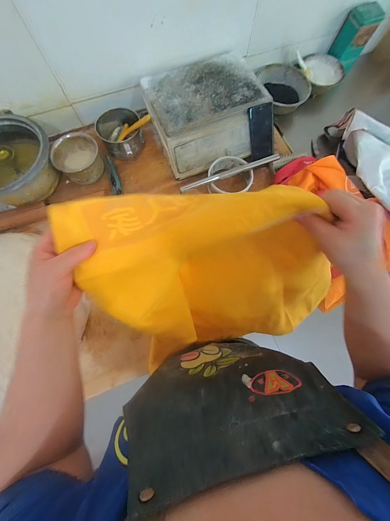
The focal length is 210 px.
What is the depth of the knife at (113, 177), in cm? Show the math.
Edge pixels: (108, 155), (118, 195)
True size across the view: about 12.3 cm
Size in the image = sqrt((118 - 108)^2 + (195 - 155)^2) = 41 px
Depth = focal length * true size / size in the image = 210 * 12.3 / 41 = 63.0 cm
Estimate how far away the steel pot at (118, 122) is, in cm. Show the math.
Edge pixels: (119, 107), (119, 160)
True size across the view: about 15.9 cm
Size in the image = 160 - 107 = 53 px
Depth = focal length * true size / size in the image = 210 * 15.9 / 53 = 63.0 cm
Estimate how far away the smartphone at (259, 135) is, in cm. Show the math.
Edge pixels: (259, 104), (263, 158)
True size across the view: about 15.9 cm
Size in the image = sqrt((263 - 259)^2 + (158 - 104)^2) = 54 px
Depth = focal length * true size / size in the image = 210 * 15.9 / 54 = 61.8 cm
